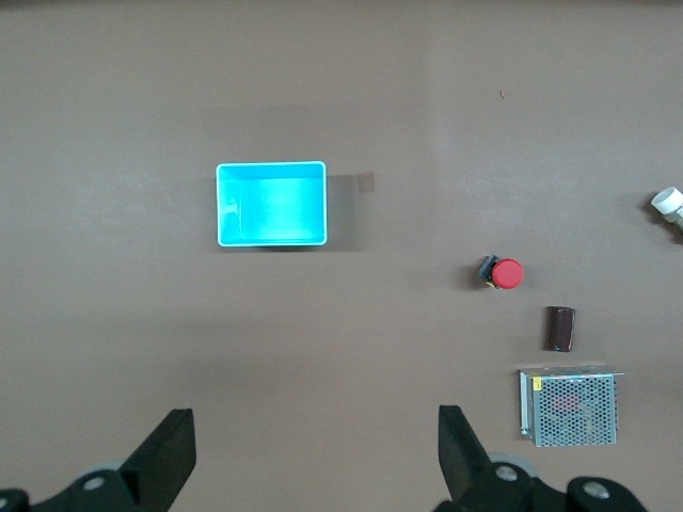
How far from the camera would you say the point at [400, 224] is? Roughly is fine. 0.60 m
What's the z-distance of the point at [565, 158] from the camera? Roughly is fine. 0.58 m
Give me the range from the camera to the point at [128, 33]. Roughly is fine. 0.60 m
